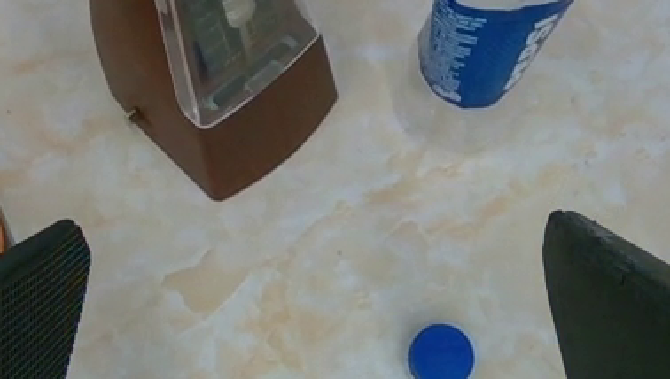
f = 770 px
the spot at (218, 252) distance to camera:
15.4 in
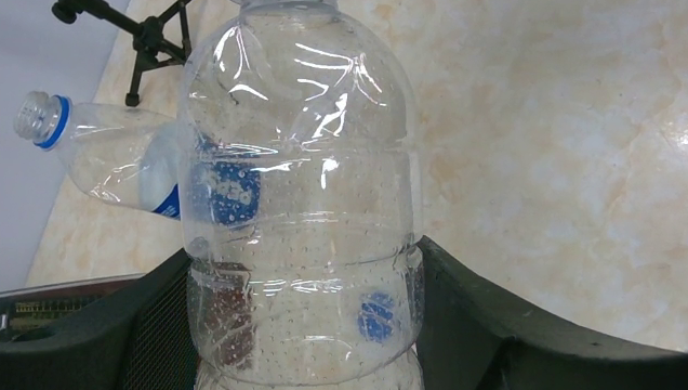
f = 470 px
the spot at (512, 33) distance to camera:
13.9 in
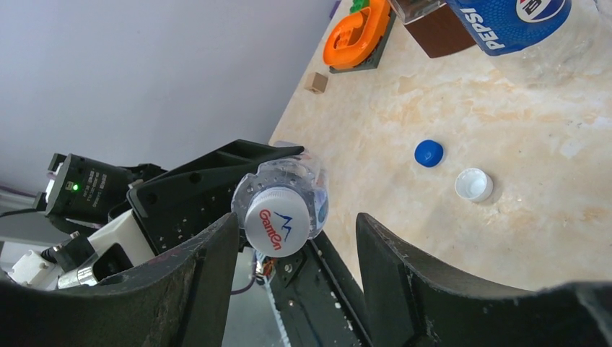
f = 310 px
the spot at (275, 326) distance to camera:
19.9 in
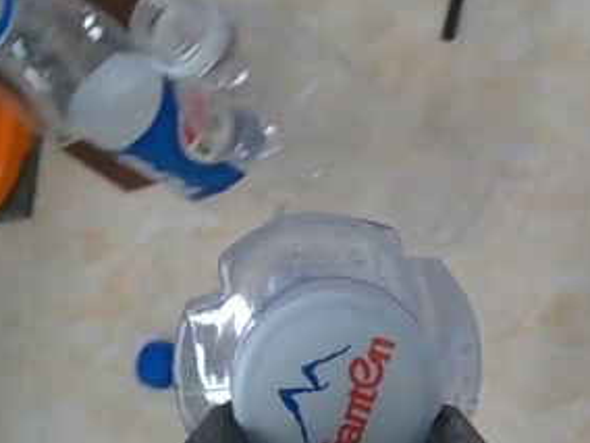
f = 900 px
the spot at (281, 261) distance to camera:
6.3 in
